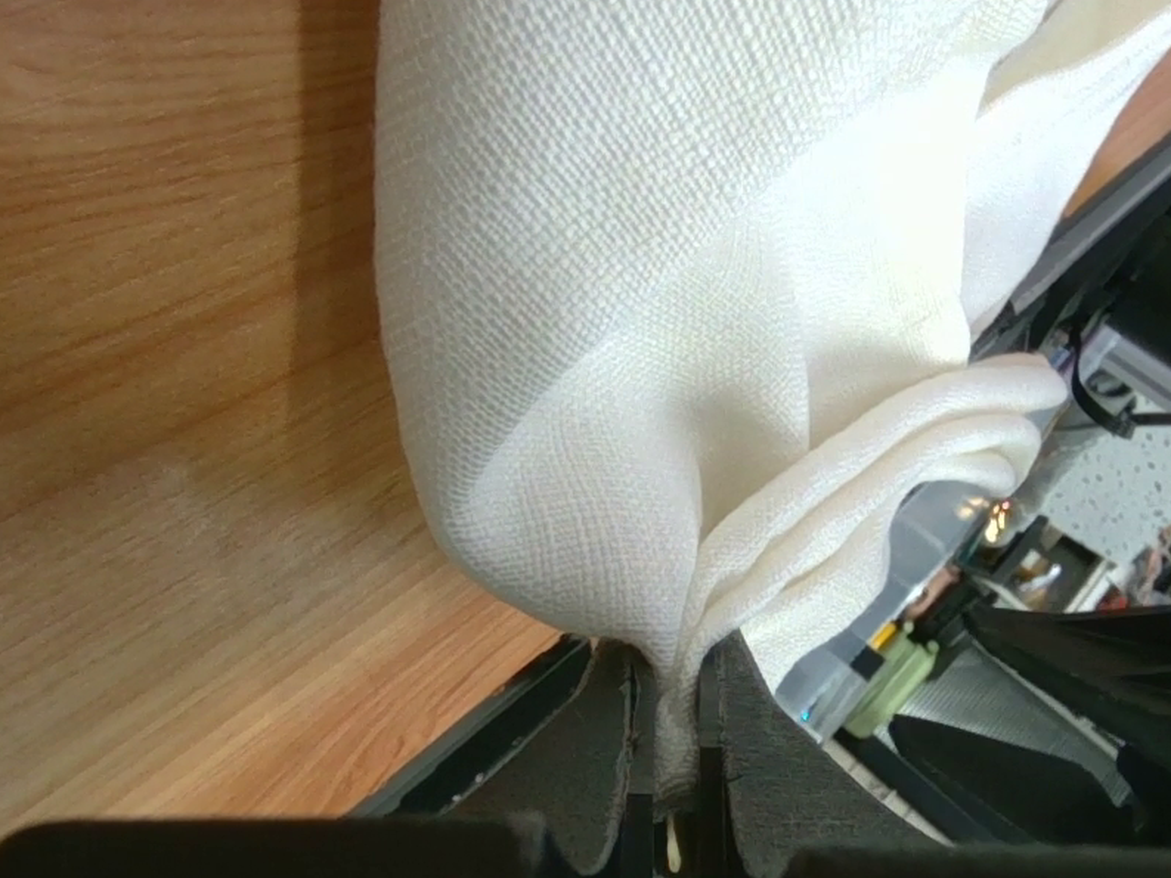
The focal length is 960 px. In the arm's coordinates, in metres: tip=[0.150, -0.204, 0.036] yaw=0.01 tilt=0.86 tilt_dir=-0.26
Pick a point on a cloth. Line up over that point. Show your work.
Cloth: pixel (725, 174)
Where the gripper would land: (526, 508)
Offset right in the image ≈ 0.019 m
Offset up in the image ≈ 0.072 m
Image right, in the arm's axes = (cos(yaw), sin(yaw)) = (cos(0.01), sin(0.01)) = (1.000, 0.010)
Image up, in the arm's axes = (-sin(yaw), cos(yaw)) = (-0.010, 1.000)
Move = offset right × image right + offset up × image up = 0.019 × (1.000, 0.010) + 0.072 × (-0.010, 1.000) = (0.018, 0.072) m
New position = tip + move = (0.150, -0.204) + (0.018, 0.072) = (0.168, -0.132) m
Length of the move = √(0.018² + 0.072²) = 0.074 m
Already lined up (within 0.02 m)? 0.074 ≥ 0.02, so no
